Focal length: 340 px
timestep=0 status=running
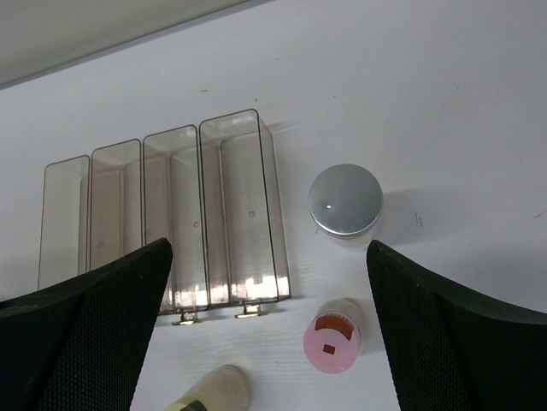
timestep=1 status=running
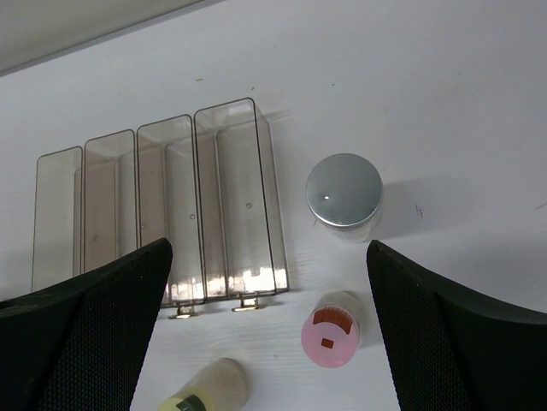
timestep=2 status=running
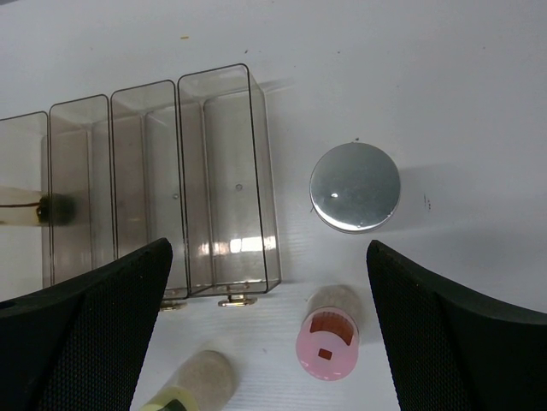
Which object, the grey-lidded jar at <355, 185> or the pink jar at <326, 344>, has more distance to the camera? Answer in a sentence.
Between the grey-lidded jar at <355, 185> and the pink jar at <326, 344>, the greater distance from the camera belongs to the pink jar.
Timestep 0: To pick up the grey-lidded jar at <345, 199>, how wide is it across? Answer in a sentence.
Measured across, the grey-lidded jar at <345, 199> comes to 5.7 cm.
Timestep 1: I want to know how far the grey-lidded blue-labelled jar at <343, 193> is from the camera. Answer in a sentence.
Looking through the camera, the grey-lidded blue-labelled jar at <343, 193> is about 25.2 cm away.
